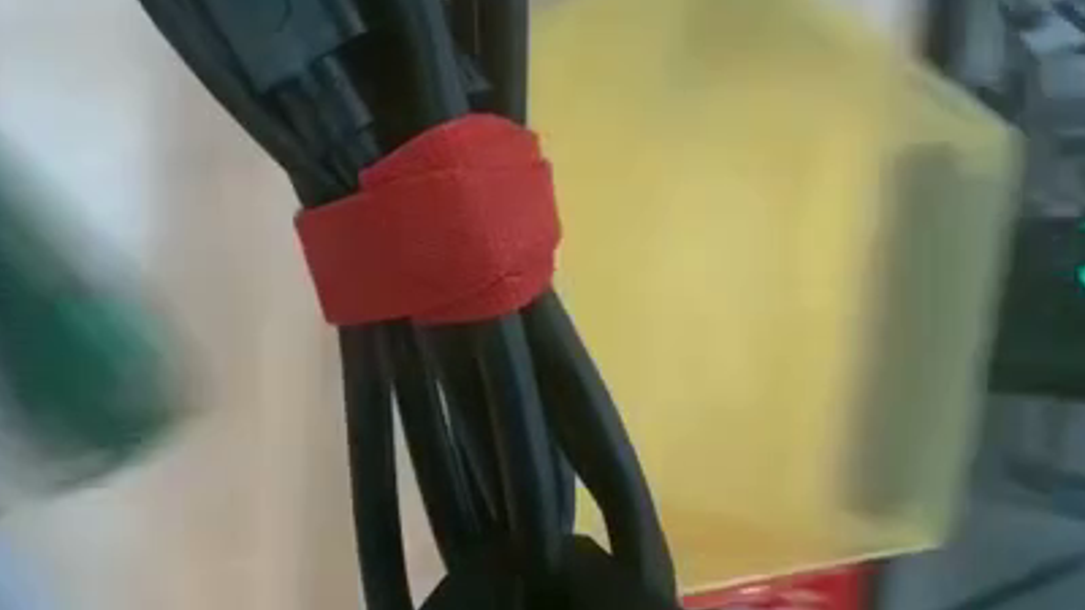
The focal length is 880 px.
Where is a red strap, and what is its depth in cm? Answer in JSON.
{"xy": [429, 248], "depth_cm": 8.8}
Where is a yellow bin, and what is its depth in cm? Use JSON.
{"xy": [785, 177], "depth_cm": 38.8}
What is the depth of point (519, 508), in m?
0.095
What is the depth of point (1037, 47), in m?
2.633
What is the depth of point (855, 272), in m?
0.427
